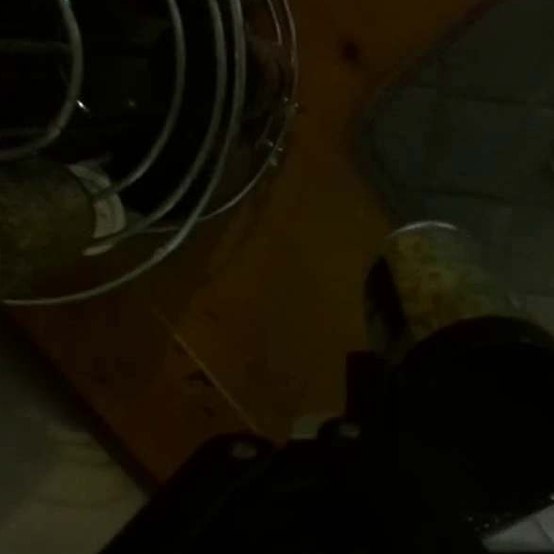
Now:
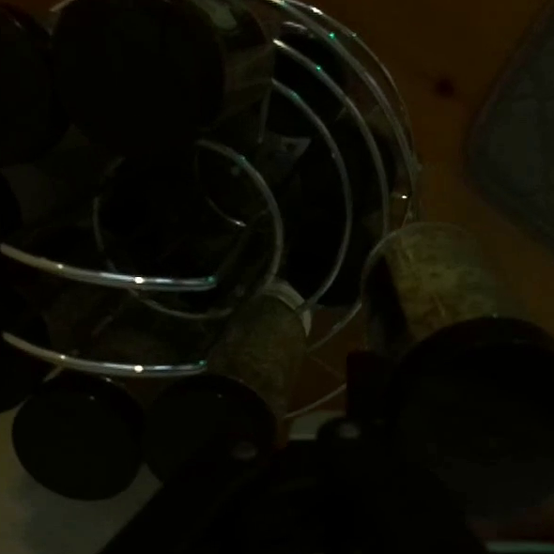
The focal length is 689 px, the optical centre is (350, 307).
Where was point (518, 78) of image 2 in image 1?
[424, 64]
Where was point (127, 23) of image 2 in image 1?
out of view
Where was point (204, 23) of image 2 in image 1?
out of view
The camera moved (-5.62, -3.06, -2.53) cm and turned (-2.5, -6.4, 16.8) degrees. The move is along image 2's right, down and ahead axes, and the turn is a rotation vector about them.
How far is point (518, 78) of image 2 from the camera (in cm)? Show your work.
In image 1: (424, 64)
Lens distortion: small
With the camera's turn undone = (424, 64) rotated by (2.5, 6.4, -16.8) degrees = (423, 4)
Parallax in x = 423 - 518 = -95 px
Pixels from centre = 423 - 350 = 73 px
Depth = (focal length × move right - pixels from centre × move ahead) / parallax = (689 × (-5.62) - 73 × (-2.53)) / (-95) = (-3872.18 - (-184.69)) / (-95) = -3687.49 / (-95) = 38.8 cm
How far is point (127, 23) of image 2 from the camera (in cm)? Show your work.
In image 1: out of view, so can't triangulate
Depth by eye ≈ 18.4 cm
